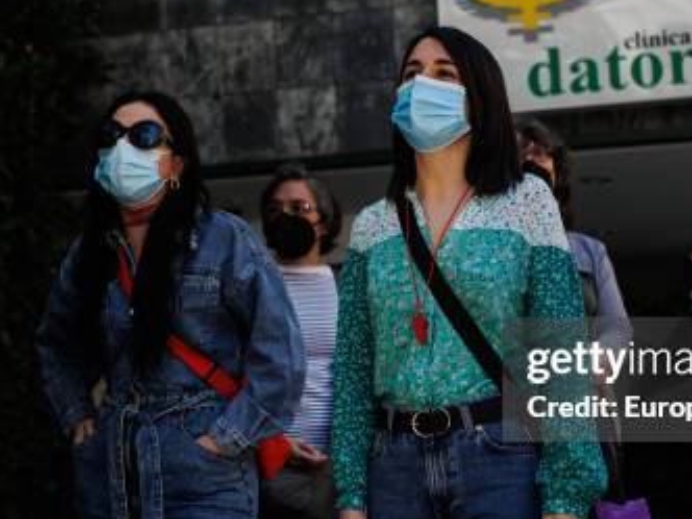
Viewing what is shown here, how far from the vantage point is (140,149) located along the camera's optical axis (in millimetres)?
3786

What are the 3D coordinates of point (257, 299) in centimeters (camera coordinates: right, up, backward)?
(-25, -11, -366)

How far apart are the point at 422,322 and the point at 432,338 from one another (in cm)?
5

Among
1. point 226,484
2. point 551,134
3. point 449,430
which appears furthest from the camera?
point 551,134

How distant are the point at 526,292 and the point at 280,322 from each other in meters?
0.94

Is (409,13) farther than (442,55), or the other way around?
(409,13)

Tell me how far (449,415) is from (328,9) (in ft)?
20.7

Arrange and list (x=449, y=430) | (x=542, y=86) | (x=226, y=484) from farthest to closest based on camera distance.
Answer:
1. (x=542, y=86)
2. (x=226, y=484)
3. (x=449, y=430)

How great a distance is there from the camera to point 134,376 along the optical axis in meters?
3.59

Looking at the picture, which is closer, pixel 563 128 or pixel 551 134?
pixel 551 134

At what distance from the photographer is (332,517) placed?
452 cm

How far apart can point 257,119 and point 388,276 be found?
600cm

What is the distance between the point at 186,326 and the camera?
3.60 metres

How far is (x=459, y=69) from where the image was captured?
3.13 meters

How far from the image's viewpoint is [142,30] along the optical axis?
900 centimetres

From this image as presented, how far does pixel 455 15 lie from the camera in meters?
8.54

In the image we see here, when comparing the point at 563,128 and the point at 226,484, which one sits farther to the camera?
the point at 563,128

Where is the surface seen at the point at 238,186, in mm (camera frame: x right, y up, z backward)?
(-770, 524, -9335)

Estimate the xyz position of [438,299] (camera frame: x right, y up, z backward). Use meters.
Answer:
(0.21, -0.09, -2.88)

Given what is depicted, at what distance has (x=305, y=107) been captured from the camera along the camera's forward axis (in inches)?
345

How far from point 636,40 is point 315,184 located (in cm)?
370

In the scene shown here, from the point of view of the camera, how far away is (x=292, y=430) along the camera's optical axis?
479 centimetres

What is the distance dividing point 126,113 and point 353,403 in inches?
53.5
